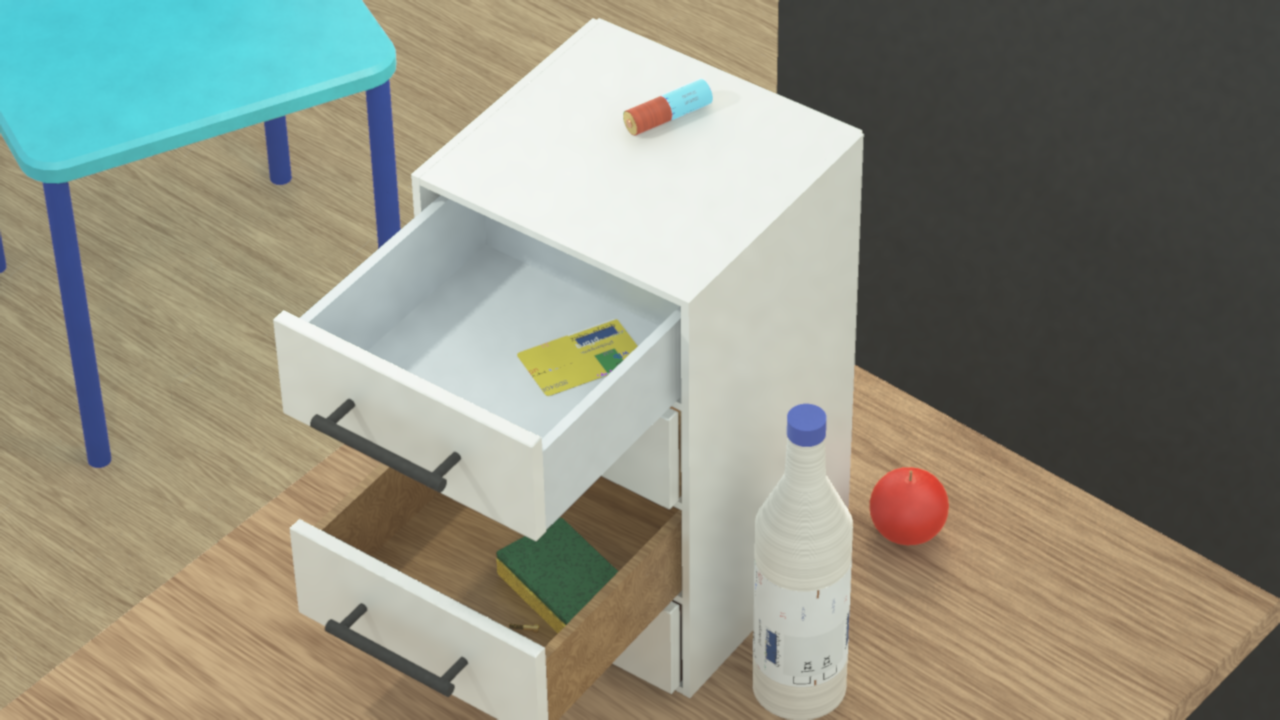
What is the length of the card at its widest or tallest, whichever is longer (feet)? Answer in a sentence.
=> It comes to about 0.3 ft.
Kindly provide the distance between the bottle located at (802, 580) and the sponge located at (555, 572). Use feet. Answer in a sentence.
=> It comes to 0.6 ft.
